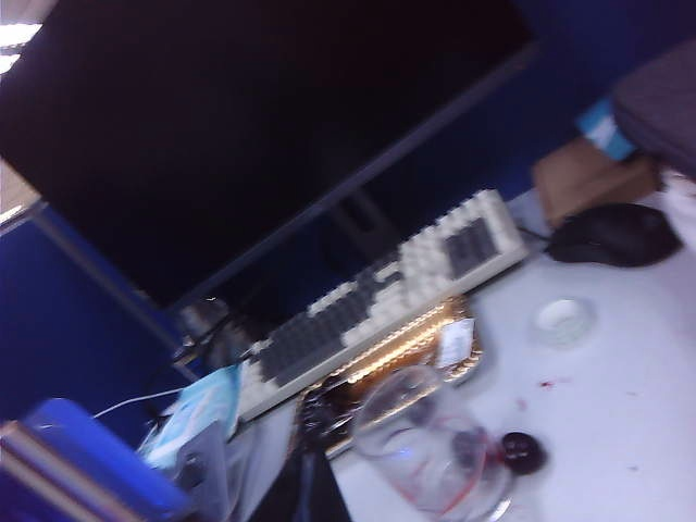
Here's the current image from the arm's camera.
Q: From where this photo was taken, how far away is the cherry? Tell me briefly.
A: Maybe 33.5 centimetres.
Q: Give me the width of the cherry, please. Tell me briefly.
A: 2.9 centimetres wide.
